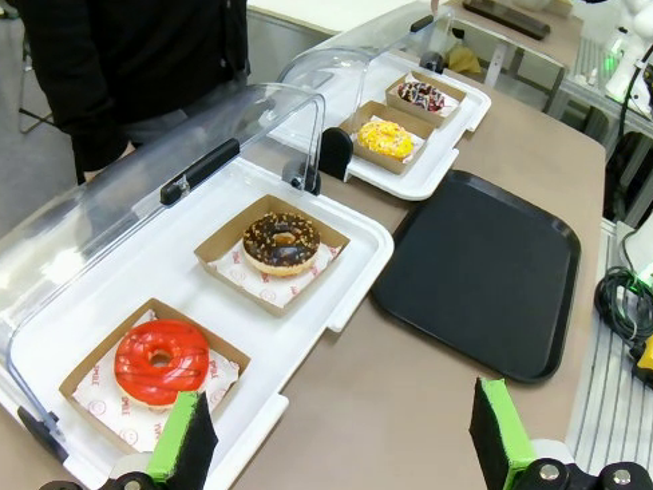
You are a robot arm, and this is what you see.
In this picture, how far from the camera is the spot at column 186, row 130? Tell me briefly.
Answer: It's 44.4 cm away.
Is the spot at column 299, row 189 further away from the camera than the spot at column 341, row 364? (Y/N)
Answer: Y.
Is the camera closer to the spot at column 221, row 39 than to the spot at column 351, row 268? (Y/N)
Answer: N.
need distance the spot at column 121, row 190 to the spot at column 351, row 268
Tell me briefly.
Answer: That's roughly 30.7 cm.
